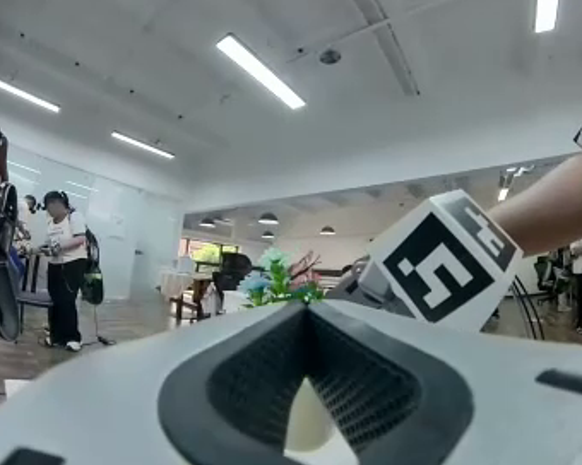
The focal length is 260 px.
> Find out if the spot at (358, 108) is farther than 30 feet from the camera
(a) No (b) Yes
a
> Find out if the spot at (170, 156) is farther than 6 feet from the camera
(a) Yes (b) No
a
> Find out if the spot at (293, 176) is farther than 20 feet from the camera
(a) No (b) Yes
a
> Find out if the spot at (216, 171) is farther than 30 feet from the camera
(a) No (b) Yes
a
